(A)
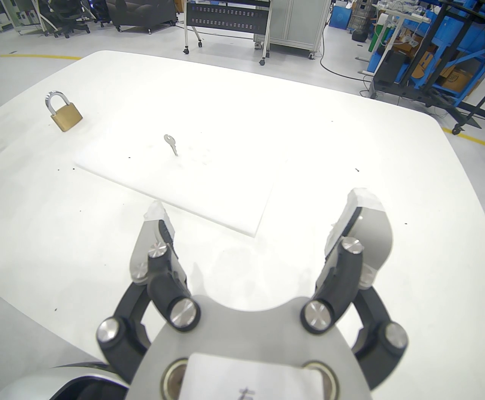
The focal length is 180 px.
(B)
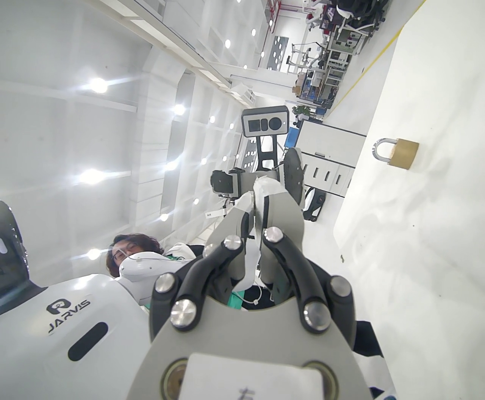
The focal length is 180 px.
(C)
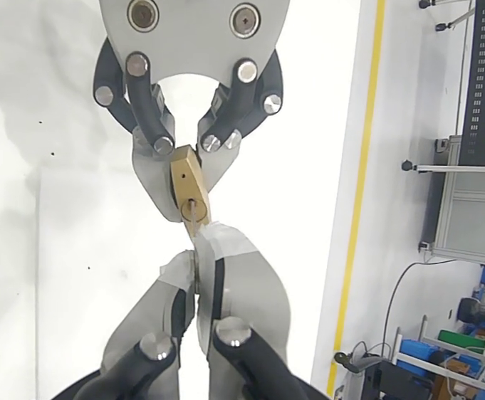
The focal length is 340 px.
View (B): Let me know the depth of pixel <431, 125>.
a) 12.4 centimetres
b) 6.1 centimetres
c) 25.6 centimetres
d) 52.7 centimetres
c

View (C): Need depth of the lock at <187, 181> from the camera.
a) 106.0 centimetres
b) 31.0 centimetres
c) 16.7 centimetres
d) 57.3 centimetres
c

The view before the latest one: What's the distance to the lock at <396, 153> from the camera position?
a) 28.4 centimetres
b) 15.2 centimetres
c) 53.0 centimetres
a

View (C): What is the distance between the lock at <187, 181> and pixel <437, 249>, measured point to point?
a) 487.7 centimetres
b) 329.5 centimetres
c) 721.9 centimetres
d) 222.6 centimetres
b

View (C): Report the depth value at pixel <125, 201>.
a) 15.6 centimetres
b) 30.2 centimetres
b

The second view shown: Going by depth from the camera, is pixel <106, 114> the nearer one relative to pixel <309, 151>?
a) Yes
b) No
b

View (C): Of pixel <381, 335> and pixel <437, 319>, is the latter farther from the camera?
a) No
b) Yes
b

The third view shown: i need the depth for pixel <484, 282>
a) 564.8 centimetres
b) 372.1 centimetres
a

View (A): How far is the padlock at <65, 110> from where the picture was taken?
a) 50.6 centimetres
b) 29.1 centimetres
b

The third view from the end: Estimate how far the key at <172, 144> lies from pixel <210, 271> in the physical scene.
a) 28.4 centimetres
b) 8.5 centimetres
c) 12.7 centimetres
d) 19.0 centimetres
d

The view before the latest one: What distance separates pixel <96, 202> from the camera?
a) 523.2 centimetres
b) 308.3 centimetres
b

